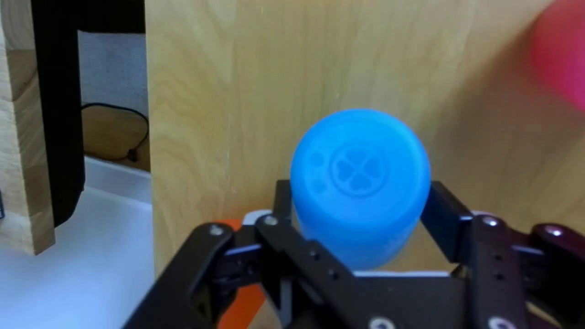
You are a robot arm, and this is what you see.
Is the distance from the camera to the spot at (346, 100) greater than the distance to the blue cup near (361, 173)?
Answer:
Yep.
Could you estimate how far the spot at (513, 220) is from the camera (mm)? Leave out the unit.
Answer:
218
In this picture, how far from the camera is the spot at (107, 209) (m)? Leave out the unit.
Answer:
1.047
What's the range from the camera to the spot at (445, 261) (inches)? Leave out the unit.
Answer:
9.5
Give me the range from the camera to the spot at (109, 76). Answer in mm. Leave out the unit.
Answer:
1151
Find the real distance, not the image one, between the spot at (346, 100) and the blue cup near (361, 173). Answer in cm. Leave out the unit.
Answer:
9.9
